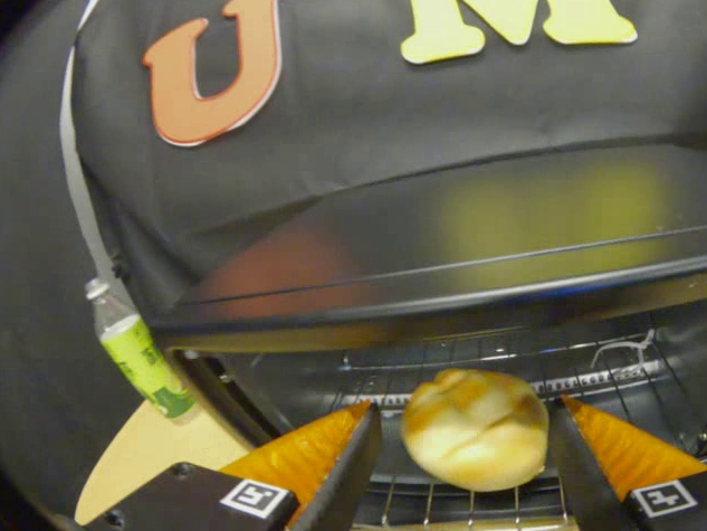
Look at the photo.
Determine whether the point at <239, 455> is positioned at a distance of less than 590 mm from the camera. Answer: Yes
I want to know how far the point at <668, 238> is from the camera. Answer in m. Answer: 0.075 m
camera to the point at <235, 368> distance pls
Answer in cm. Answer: 16.5 cm
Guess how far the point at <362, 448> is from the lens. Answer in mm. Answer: 121 mm
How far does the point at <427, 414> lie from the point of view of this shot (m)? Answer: 0.147 m
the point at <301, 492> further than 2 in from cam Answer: Yes
